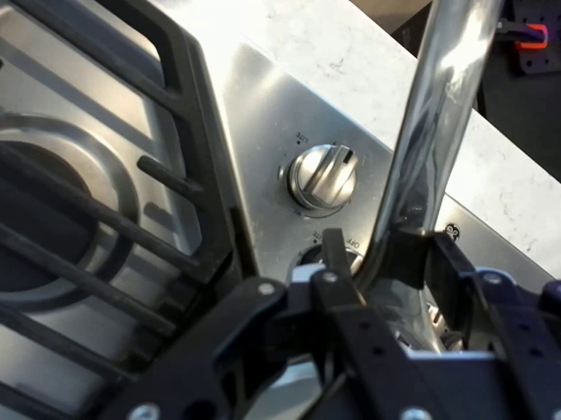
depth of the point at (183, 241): 300 millimeters
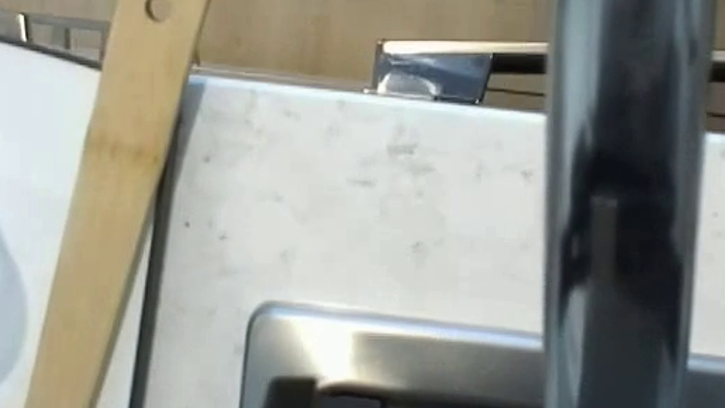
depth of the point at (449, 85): 349 millimeters
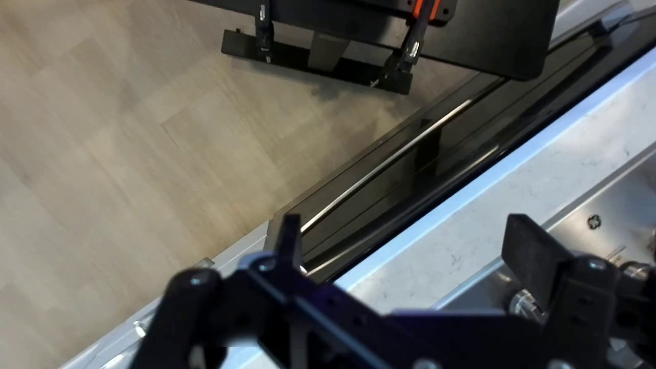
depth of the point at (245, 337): 116 millimeters
